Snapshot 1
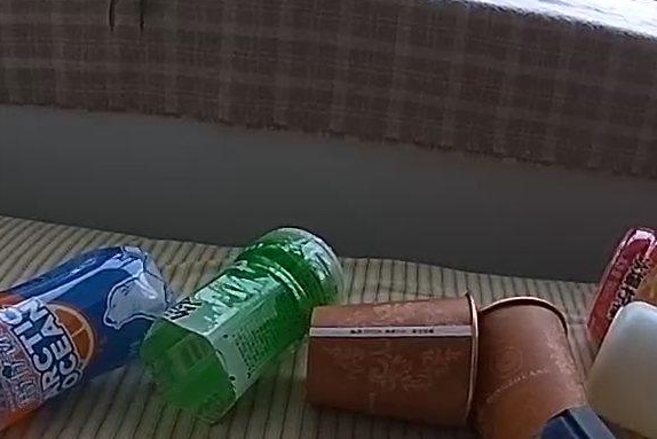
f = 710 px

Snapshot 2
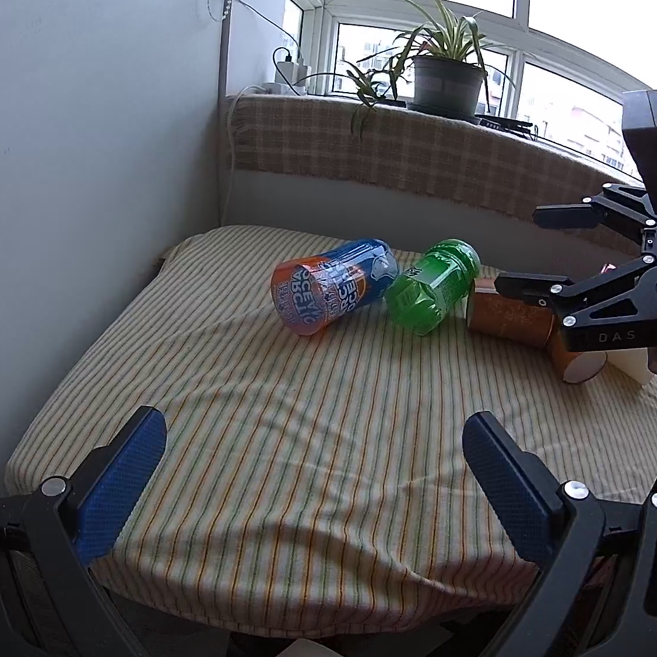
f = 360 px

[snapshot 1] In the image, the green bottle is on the left.
